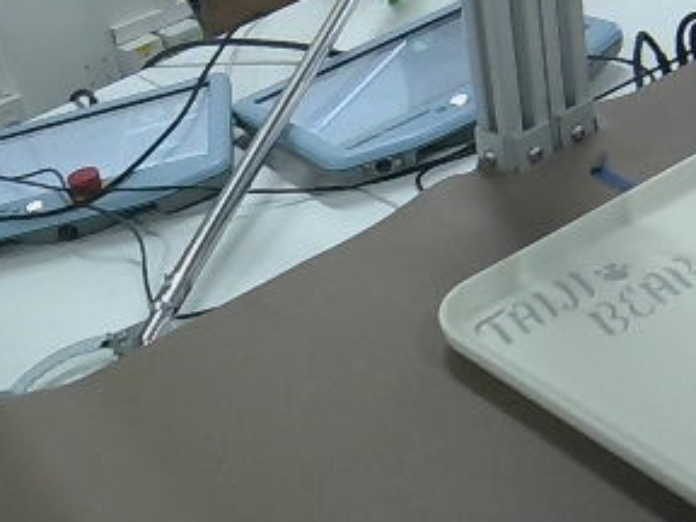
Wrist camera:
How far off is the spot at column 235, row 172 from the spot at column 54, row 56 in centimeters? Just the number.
170
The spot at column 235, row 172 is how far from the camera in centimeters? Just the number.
90
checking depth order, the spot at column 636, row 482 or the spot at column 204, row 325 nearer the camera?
spot at column 636, row 482
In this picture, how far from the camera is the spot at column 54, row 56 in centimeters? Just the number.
245
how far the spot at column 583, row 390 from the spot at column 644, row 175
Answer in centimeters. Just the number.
19
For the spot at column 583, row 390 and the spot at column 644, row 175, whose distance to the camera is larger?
spot at column 644, row 175
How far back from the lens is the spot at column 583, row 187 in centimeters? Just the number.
64
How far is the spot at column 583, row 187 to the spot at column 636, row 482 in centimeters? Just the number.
23
